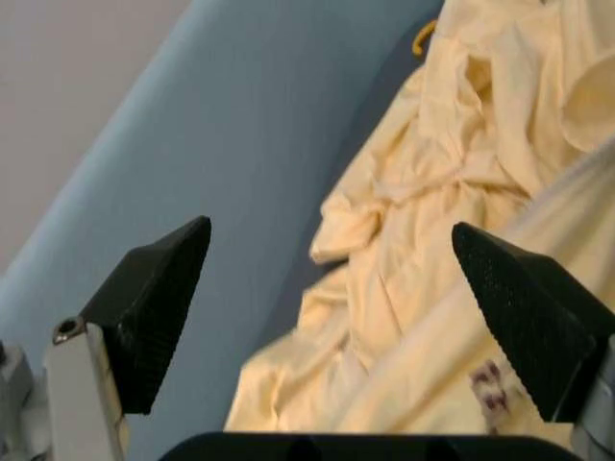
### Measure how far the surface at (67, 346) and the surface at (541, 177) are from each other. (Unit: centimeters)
31.8 centimeters

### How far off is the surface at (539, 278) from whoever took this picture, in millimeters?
84 millimeters

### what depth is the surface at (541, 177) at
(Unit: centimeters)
25.7 centimeters

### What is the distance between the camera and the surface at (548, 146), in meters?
0.266 meters

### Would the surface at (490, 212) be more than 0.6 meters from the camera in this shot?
No

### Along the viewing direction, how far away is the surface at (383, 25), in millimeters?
762 millimeters

